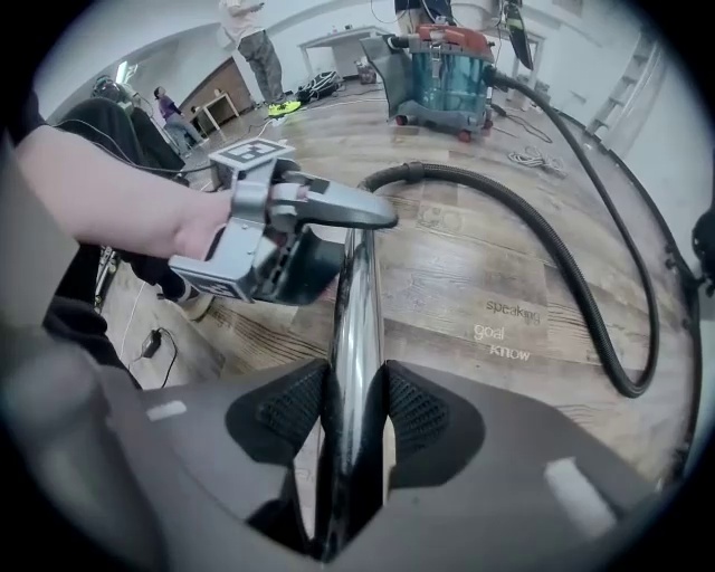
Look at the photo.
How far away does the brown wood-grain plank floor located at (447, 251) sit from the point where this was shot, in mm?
Seen from the camera, the brown wood-grain plank floor located at (447, 251) lies at a depth of 307 mm.
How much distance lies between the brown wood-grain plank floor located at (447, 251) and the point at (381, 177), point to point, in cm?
The segment joining the brown wood-grain plank floor located at (447, 251) and the point at (381, 177) has a length of 22.0 cm.
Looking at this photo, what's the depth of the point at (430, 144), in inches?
The point at (430, 144) lies at roughly 19.0 in from the camera.
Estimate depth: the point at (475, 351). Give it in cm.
From the lens, the point at (475, 351) is about 22.7 cm away.
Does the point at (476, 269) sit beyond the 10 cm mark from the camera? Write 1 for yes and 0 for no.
1
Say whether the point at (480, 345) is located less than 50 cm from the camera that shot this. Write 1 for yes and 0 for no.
1
